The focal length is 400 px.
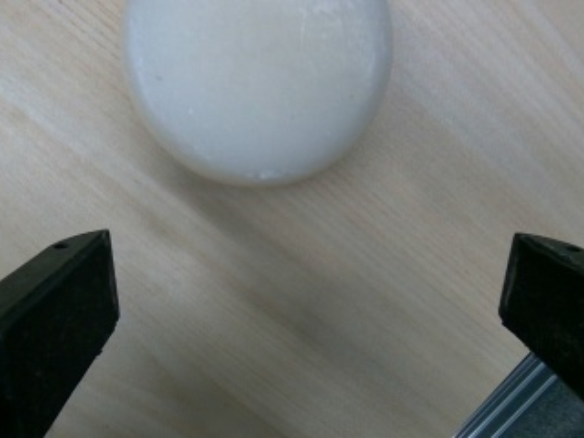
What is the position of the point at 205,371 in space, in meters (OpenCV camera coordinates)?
(-0.031, 0.055, 0.140)

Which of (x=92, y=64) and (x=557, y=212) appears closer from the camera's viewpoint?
(x=92, y=64)

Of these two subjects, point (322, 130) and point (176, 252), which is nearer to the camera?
point (322, 130)

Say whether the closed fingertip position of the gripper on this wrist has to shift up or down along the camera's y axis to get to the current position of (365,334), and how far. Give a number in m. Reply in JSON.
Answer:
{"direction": "down", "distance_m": 0.033}

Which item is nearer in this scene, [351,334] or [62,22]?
[62,22]

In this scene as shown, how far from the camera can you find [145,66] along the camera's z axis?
10.1 cm

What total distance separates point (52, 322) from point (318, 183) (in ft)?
0.289

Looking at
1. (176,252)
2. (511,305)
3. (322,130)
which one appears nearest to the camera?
(511,305)

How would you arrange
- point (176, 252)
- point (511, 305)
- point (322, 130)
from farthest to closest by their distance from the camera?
point (176, 252)
point (322, 130)
point (511, 305)

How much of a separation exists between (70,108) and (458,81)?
4.88 inches

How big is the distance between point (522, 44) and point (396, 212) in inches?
2.61

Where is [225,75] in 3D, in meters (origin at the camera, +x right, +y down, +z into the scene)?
(-0.017, -0.037, 0.100)

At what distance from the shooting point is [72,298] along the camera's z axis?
0.233 ft

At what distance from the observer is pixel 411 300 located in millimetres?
142

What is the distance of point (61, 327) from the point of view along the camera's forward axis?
6.7 cm

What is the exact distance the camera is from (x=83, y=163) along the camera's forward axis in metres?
0.123

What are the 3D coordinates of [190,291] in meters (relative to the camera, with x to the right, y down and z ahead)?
(-0.035, 0.025, 0.134)

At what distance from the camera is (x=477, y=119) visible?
0.133 metres

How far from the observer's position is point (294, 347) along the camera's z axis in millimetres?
141

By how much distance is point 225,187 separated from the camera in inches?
5.08

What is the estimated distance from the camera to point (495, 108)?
0.435 feet

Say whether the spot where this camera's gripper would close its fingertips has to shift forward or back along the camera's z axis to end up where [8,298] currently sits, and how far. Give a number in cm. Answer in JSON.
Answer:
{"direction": "back", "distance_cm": 5.3}

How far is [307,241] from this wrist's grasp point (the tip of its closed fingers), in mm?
22

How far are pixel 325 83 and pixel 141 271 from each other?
8.4cm

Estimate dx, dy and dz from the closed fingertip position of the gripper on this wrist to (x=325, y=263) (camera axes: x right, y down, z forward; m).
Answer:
(0.008, 0.007, 0.024)

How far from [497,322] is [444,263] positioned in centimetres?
3.1

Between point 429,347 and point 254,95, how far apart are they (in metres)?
0.108
